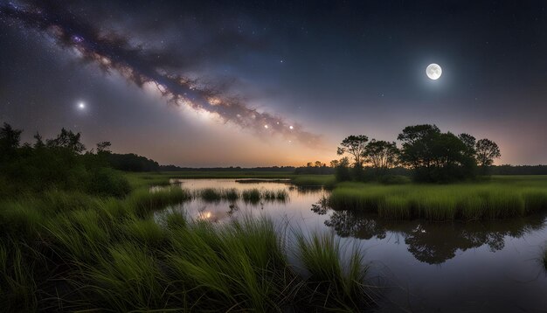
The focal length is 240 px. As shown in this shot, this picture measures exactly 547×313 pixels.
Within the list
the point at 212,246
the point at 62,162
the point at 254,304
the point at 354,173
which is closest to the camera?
the point at 254,304

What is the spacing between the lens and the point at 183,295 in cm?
334

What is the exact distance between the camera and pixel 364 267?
5.02 m

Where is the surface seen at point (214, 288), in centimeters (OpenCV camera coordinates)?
(-85, 192, 350)

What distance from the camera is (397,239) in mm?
8570

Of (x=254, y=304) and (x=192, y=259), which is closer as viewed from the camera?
(x=254, y=304)

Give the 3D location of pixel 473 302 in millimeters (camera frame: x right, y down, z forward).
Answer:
(3484, 2554, 4223)

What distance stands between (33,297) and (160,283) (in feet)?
6.08

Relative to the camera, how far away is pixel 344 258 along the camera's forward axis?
5.93 m

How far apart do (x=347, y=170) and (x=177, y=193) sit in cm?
2761

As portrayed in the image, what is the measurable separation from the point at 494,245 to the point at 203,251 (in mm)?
9107

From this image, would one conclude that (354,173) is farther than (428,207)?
Yes

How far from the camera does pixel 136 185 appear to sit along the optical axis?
84.8 feet

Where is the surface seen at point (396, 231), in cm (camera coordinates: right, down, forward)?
(505, 307, 995)

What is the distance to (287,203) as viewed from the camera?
19.6 m

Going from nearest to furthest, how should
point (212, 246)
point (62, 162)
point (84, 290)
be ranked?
point (84, 290) < point (212, 246) < point (62, 162)

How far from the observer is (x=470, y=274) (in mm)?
5582

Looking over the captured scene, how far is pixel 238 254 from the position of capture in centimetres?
418

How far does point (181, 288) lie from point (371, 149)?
43476 mm

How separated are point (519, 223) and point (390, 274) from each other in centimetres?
996

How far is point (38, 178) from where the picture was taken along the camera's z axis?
47.7 ft

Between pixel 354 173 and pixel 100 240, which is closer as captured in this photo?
pixel 100 240

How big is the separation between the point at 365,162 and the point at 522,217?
3032 centimetres
